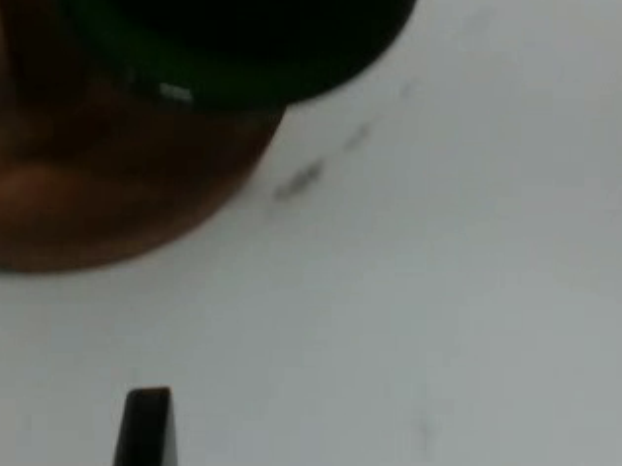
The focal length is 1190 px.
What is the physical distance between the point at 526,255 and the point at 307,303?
0.070m

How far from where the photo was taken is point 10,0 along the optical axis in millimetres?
334

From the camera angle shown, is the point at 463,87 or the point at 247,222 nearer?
the point at 247,222

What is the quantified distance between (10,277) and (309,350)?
0.087m

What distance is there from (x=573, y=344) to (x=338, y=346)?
6.9 centimetres

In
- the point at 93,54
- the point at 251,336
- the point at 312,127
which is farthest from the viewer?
the point at 312,127

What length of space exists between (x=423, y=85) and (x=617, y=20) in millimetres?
77

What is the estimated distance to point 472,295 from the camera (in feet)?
1.161

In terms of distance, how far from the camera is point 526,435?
333 mm

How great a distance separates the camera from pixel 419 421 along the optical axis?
0.330 meters

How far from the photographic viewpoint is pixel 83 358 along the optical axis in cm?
32.3

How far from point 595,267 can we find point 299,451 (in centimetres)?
11.0

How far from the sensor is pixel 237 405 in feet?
1.061

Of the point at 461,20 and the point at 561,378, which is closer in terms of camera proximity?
the point at 561,378

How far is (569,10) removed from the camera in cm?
41.9

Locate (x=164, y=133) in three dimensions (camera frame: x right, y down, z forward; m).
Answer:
(-0.044, -0.030, 0.358)

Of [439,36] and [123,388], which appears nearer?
[123,388]

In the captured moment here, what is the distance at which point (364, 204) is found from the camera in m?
0.365

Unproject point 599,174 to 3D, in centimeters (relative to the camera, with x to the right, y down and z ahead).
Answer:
(9.0, -1.8, 38.4)

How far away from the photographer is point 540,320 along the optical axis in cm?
35.2

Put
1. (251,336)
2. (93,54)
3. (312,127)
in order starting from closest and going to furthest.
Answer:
(93,54)
(251,336)
(312,127)

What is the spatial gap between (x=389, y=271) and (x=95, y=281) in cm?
8.6

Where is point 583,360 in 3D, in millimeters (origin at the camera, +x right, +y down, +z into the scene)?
(78, 37, 348)
